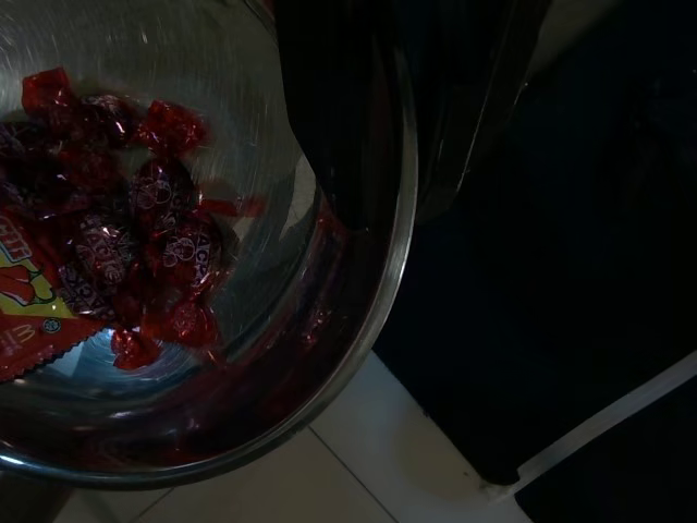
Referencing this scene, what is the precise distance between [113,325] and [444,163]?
0.413 ft

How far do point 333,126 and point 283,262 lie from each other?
7.2cm

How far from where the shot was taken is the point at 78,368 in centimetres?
14.8

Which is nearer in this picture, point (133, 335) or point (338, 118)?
point (338, 118)

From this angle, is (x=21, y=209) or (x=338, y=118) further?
(x=21, y=209)

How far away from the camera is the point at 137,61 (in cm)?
13.1

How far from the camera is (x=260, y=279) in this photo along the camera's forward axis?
13.9 cm

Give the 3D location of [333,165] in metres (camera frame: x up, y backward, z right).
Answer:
(0.015, -0.072, -0.002)

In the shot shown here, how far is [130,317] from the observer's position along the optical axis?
5.74 inches

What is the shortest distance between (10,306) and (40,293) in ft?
0.034

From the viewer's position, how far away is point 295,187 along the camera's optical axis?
130mm

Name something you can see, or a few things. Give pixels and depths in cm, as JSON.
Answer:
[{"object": "metal bowl", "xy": [370, 316], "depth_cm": 9.4}]

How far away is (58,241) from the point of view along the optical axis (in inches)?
5.42

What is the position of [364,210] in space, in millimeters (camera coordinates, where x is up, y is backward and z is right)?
(8, -80, 3)

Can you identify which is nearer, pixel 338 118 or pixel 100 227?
pixel 338 118

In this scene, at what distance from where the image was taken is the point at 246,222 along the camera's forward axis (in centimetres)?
13.9

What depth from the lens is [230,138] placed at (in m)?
0.134

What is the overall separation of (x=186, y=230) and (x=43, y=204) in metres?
0.044
